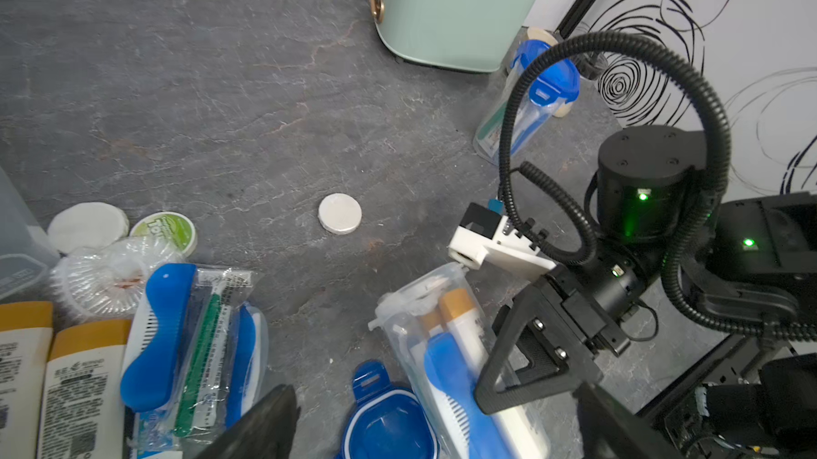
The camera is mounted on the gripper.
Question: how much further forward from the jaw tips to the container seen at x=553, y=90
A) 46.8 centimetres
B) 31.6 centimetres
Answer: B) 31.6 centimetres

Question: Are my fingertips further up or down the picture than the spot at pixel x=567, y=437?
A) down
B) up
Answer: B) up

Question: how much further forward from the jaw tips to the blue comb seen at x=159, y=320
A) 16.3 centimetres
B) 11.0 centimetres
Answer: B) 11.0 centimetres

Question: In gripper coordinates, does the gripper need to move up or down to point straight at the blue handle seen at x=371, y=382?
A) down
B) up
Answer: A) down

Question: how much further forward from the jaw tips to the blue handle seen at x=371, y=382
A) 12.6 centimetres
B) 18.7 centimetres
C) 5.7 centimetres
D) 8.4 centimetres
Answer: A) 12.6 centimetres

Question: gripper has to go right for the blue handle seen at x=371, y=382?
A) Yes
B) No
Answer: B) No

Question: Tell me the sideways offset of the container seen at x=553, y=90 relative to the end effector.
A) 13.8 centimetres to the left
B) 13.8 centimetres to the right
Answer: B) 13.8 centimetres to the right

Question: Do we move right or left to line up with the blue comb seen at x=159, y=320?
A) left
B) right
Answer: A) left

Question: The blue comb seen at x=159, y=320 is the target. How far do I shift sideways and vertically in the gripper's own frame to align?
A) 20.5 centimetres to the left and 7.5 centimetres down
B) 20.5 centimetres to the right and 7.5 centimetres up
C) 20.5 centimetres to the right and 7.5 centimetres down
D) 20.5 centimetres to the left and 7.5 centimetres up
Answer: A) 20.5 centimetres to the left and 7.5 centimetres down

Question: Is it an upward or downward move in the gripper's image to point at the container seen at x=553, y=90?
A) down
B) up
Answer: B) up

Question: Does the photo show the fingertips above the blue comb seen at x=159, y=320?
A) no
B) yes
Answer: A) no

